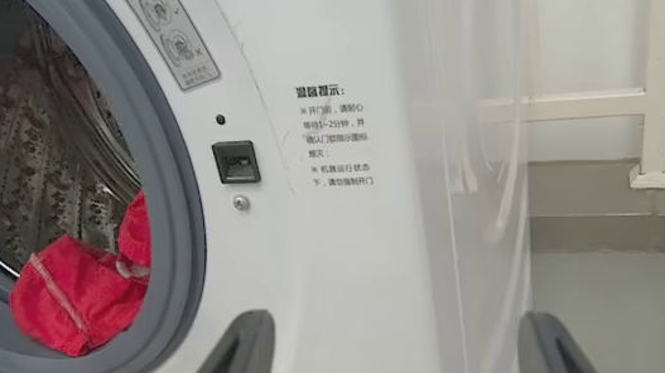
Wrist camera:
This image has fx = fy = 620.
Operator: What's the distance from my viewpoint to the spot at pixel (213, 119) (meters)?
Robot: About 0.300 meters
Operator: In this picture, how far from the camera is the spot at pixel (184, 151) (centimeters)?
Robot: About 31.6 centimeters
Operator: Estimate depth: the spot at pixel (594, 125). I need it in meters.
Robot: About 1.024 meters
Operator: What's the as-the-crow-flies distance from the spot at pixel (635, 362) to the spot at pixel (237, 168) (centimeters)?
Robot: About 62.4 centimeters
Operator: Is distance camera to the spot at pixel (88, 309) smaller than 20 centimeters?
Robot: No
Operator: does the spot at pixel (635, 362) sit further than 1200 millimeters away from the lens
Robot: No
